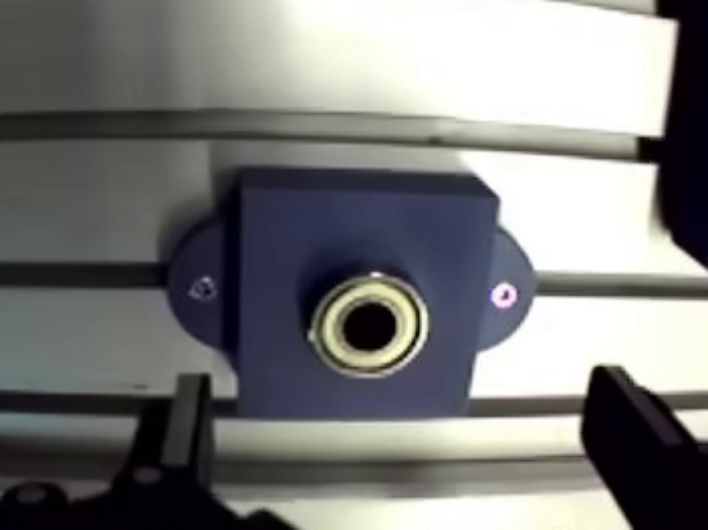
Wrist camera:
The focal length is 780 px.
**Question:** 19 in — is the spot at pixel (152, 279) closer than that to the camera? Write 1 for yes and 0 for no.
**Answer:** 1

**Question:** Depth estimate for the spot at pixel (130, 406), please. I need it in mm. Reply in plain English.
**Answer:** The camera sees the spot at pixel (130, 406) at a depth of 265 mm.

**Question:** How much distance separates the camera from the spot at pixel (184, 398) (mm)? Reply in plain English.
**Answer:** From the viewpoint of this photo, the spot at pixel (184, 398) is 148 mm away.

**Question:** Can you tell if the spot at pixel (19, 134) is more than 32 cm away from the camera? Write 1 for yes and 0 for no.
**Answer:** 0

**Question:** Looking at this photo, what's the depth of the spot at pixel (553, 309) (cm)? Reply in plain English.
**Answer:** The range from the camera to the spot at pixel (553, 309) is 26.7 cm.

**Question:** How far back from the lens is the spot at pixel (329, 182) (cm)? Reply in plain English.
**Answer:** The spot at pixel (329, 182) appears at a camera distance of 22.2 cm.

